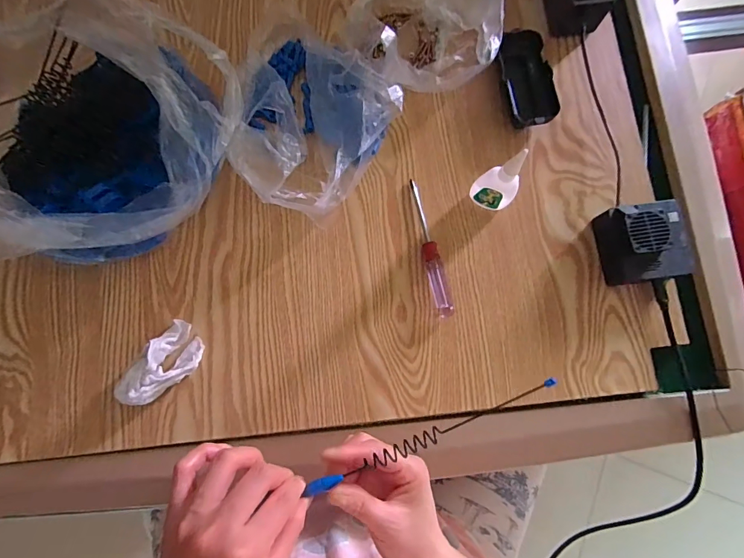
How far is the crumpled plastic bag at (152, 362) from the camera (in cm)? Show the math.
Edge pixels: (118, 402), (198, 336)
True size across the line of sight ≈ 10.0 cm
Size in the image = √((198 - 118)² + (402 - 336)²) = 104 px
Focal length ≈ 400 px
Depth = focal length · true size / size in the image = 400 · 10.0 / 104 = 38.5 cm
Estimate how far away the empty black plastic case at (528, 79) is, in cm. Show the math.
Edge pixels: (516, 30), (537, 126)
True size across the line of sight ≈ 10.8 cm
Size in the image = √((537 - 516)² + (126 - 30)²) = 98 px
Depth = focal length · true size / size in the image = 400 · 10.8 / 98 = 44.1 cm
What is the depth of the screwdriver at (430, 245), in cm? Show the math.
Edge pixels: (410, 181), (447, 316)
True size across the line of sight ≈ 14.7 cm
Size in the image = √((447 - 410)² + (316 - 181)²) = 140 px
Depth = focal length · true size / size in the image = 400 · 14.7 / 140 = 42.0 cm
